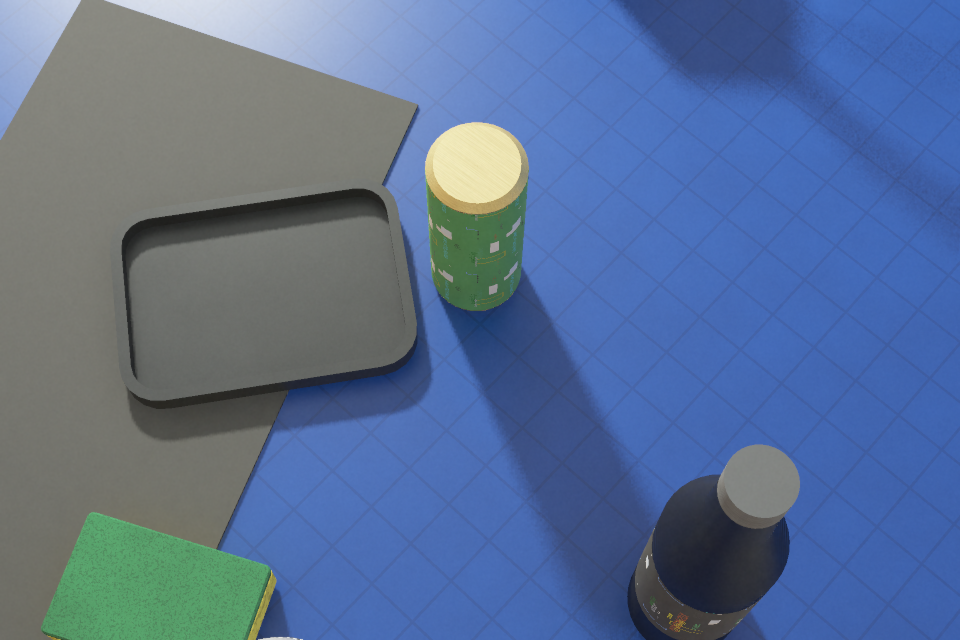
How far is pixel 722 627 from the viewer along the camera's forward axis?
69.9 cm

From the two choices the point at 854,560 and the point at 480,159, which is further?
the point at 854,560

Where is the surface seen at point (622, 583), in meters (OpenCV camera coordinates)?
(0.078, 0.144, 0.785)

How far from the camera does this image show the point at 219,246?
0.855 meters

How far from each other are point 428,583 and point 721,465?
0.177 meters

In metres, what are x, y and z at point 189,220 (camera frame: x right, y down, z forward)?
(-0.173, -0.059, 0.860)

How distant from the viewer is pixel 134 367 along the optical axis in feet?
2.705

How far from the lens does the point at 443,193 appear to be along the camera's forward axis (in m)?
0.726

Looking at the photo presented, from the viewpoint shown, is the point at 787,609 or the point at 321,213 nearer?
the point at 787,609

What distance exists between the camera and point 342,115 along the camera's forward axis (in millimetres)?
893

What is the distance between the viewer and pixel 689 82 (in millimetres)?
906

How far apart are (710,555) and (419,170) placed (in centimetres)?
35.2

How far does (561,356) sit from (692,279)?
3.65 inches

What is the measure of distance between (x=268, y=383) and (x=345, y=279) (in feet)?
0.264

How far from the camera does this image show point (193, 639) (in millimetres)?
742

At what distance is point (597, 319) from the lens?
2.769ft

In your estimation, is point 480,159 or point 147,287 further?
point 147,287
